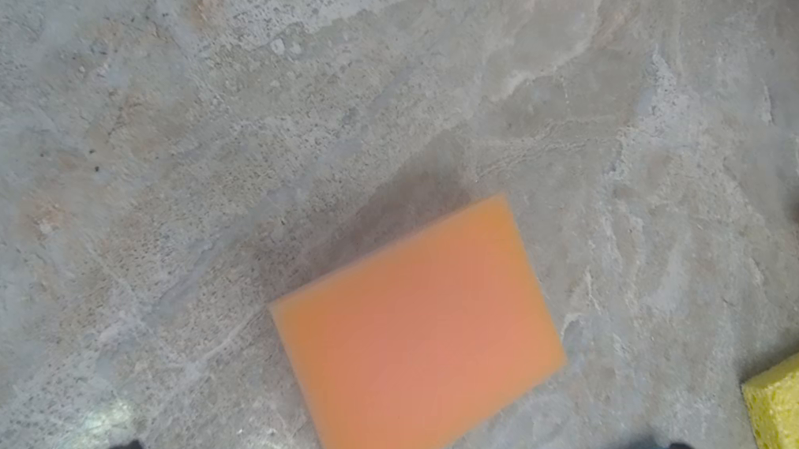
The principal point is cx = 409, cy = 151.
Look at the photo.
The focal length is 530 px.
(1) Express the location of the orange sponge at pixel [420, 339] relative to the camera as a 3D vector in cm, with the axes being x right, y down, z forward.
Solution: (0.8, 5.9, 19.6)
